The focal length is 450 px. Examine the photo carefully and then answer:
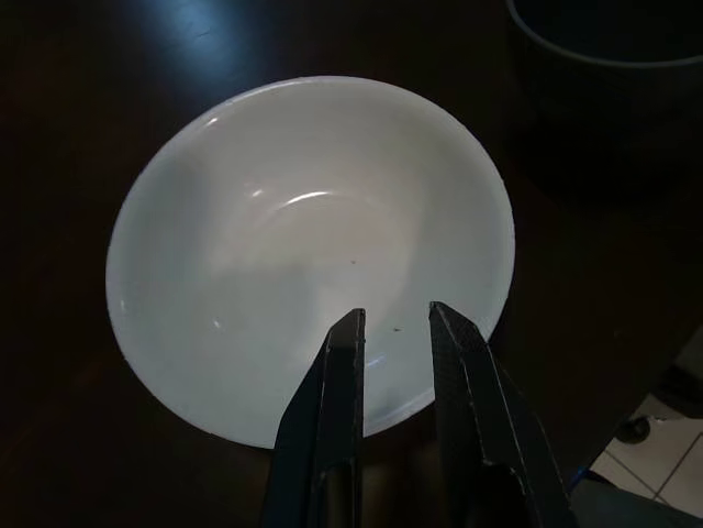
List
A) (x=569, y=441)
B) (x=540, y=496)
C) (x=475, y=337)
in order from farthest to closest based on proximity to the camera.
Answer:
(x=569, y=441) > (x=475, y=337) > (x=540, y=496)

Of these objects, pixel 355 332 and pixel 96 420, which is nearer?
pixel 355 332

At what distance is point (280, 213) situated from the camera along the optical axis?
0.22 metres

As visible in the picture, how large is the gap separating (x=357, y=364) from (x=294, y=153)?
0.497 ft

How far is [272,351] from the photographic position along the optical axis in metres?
0.19

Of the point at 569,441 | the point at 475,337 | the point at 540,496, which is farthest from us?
the point at 569,441

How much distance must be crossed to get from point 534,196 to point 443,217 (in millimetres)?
65

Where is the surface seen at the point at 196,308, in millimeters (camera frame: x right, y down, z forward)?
(-70, 19, 193)

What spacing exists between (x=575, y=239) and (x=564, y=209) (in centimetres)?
1.7

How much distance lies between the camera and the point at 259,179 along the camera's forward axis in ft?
0.71

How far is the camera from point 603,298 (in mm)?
205

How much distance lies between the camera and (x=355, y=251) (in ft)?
0.68

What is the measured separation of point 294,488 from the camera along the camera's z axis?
0.06 meters

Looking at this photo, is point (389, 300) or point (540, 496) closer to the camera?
point (540, 496)

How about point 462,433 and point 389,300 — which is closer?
point 462,433

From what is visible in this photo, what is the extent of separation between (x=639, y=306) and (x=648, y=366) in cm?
2.7

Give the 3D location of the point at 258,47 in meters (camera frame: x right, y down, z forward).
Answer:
(-0.069, -0.149, 0.310)

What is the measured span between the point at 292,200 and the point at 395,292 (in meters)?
0.07

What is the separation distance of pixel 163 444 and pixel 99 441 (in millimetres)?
32

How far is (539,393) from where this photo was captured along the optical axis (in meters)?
0.19

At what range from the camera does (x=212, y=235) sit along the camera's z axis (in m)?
0.21

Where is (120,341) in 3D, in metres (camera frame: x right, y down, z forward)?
(-0.088, 0.029, 0.165)

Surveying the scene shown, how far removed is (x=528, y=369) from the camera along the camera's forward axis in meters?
0.20
